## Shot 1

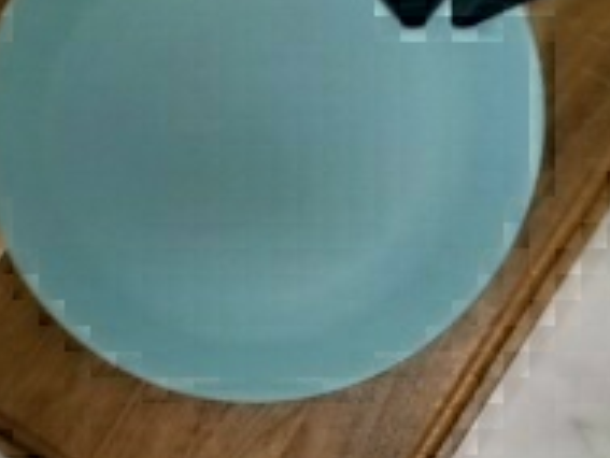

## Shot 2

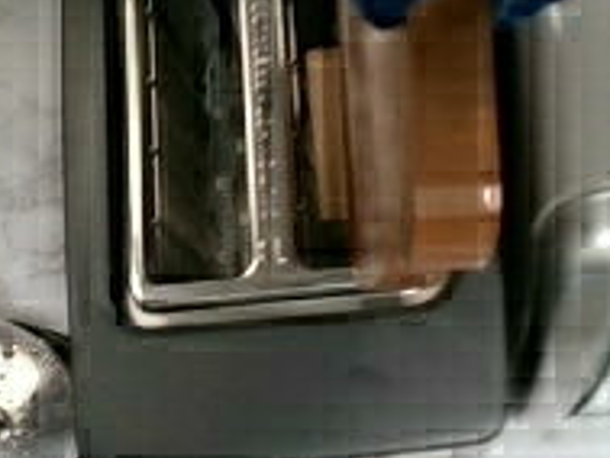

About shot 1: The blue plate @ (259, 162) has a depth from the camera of 46.3 centimetres.
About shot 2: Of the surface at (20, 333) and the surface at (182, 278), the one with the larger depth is the surface at (20, 333).
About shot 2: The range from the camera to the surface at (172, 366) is 29.6 centimetres.
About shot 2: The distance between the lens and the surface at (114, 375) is 29.7 centimetres.
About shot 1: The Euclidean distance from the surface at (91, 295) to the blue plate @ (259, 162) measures 9.9 centimetres.
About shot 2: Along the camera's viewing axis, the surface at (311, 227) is 31.1 centimetres out.
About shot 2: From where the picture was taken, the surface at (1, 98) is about 53.9 centimetres away.
